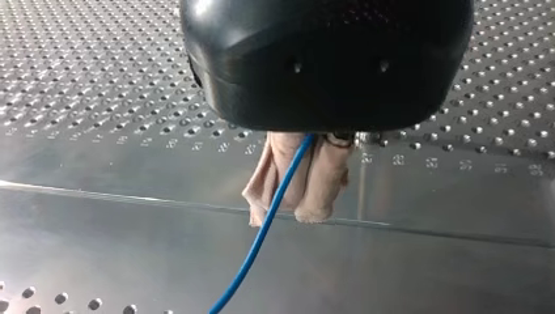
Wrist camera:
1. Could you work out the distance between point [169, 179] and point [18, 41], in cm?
31.8 centimeters.
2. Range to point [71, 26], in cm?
45.6 centimeters.
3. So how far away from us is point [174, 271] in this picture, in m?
0.212 meters.
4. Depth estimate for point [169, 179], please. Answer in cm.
26.2 centimeters.
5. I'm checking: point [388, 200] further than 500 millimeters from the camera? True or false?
False.
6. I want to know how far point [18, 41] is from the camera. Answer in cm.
44.0 centimeters.
